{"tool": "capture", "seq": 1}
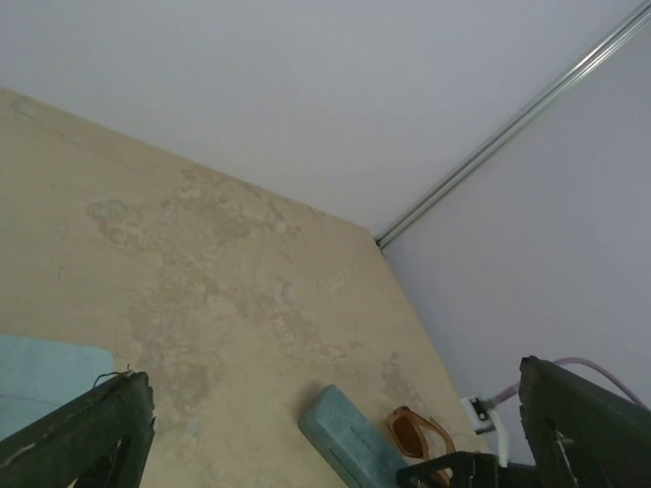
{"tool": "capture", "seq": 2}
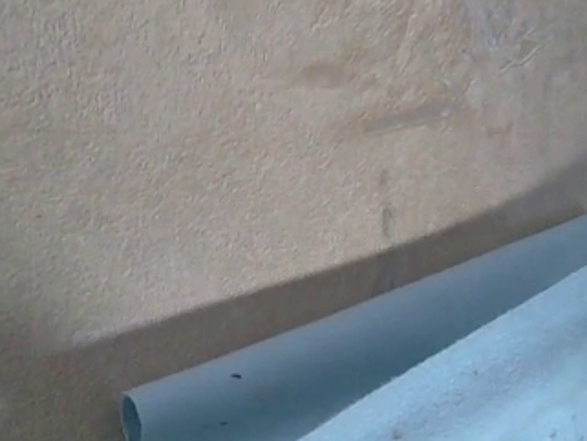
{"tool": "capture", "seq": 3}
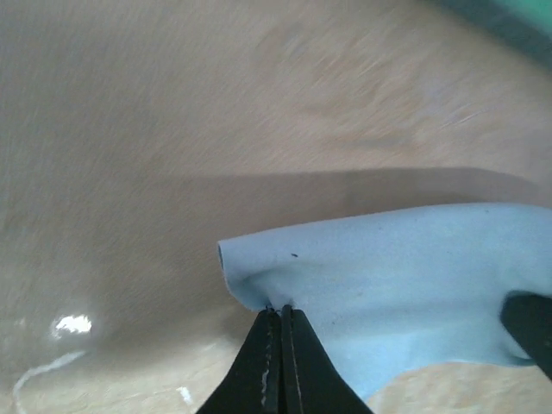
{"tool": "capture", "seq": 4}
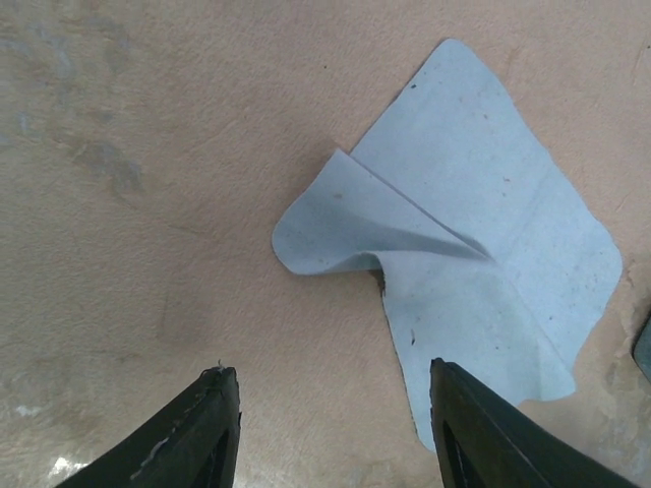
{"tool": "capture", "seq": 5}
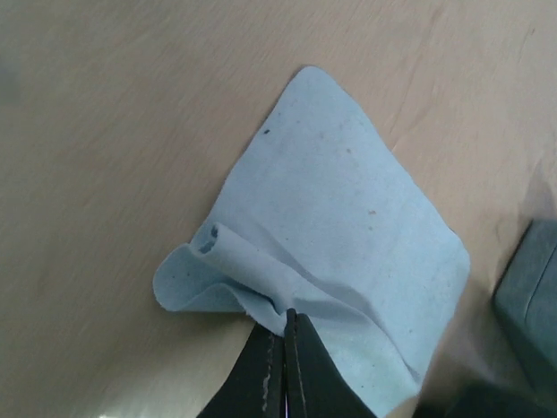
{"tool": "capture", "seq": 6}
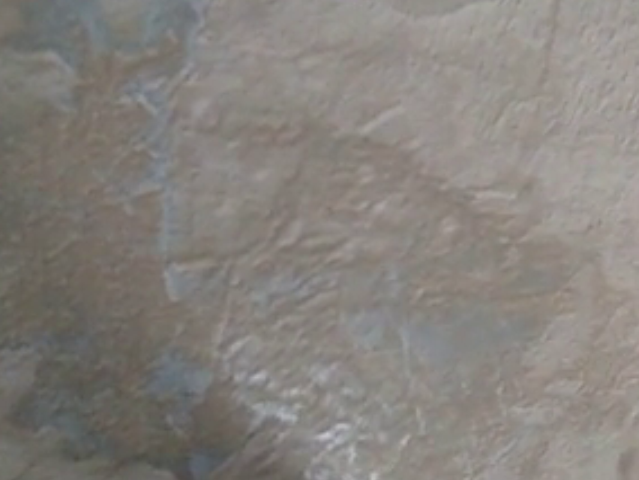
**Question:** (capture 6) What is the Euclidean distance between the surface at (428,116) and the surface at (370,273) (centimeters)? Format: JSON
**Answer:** {"value_cm": 1.6}

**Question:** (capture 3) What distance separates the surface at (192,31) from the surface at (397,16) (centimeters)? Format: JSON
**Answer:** {"value_cm": 6.9}

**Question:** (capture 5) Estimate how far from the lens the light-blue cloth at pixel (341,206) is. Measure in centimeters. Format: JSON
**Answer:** {"value_cm": 11.3}

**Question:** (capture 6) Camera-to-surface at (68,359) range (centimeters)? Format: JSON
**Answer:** {"value_cm": 7.4}

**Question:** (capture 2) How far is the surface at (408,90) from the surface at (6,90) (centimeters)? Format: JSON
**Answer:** {"value_cm": 7.9}

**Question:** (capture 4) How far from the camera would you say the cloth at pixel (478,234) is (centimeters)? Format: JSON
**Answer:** {"value_cm": 14.6}

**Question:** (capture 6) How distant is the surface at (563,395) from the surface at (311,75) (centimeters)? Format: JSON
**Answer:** {"value_cm": 4.7}

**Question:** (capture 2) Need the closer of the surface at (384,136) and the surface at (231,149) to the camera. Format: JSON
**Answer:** {"value": "surface at (231,149)"}

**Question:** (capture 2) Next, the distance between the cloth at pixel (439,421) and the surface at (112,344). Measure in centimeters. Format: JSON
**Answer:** {"value_cm": 6.9}

